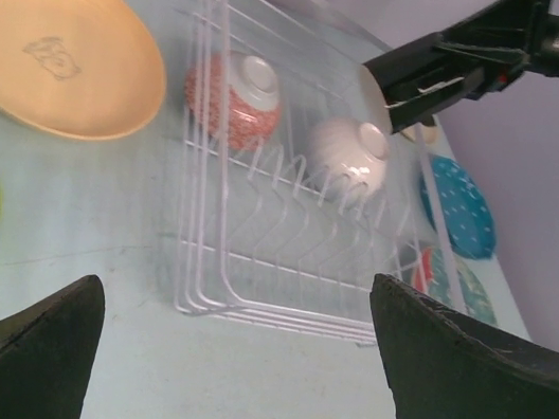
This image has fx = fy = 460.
Let me check the distance from the point at (115, 79) to the point at (278, 216). In millimeters, please. 229 millimeters
What's the camera depth reading for the point at (517, 6) in millimeters? 456 millimeters
Report the depth value at the point at (115, 79). In millimeters, please. 447 millimeters
What's the camera's distance to the point at (278, 216) in millimeters? 530 millimeters
what depth is the point at (346, 374) at
In millimeters, please. 500 millimeters
Camera-to-point at (132, 26) range in millimeters? 469 millimeters
distance camera the point at (362, 376)
In millimeters, please. 516 millimeters
